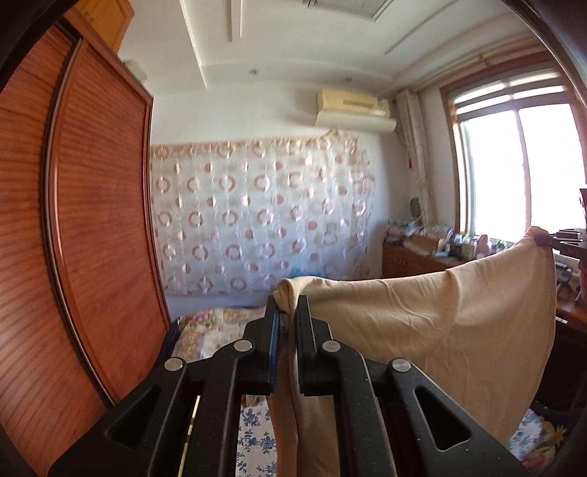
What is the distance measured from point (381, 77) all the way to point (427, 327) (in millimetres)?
2457

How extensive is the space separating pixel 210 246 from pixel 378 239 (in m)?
1.669

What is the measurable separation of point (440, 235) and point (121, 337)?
222.2 cm

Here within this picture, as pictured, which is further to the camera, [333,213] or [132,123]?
[333,213]

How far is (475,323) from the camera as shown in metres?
0.139

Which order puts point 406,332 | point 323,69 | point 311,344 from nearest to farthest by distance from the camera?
point 311,344
point 406,332
point 323,69

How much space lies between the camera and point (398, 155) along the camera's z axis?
84.11 inches

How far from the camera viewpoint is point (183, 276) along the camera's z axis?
193.0 centimetres

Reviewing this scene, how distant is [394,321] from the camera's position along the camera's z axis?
0.146 metres

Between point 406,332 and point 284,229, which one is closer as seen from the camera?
point 406,332

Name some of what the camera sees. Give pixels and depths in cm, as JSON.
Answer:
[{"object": "beige garment", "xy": [421, 323], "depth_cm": 14.7}, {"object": "floral bed cover", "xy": [253, 433], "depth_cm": 33.5}]

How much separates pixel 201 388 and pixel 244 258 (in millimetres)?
1995

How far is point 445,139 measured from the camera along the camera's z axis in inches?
61.60

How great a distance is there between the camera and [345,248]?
217.0cm

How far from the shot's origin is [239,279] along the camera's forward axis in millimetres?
2041

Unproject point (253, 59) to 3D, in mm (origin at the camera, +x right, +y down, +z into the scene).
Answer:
(-296, -1625, 1465)

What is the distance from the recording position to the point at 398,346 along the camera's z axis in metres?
0.136

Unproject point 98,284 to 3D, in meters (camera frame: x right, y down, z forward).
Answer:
(-0.601, 0.123, 0.527)
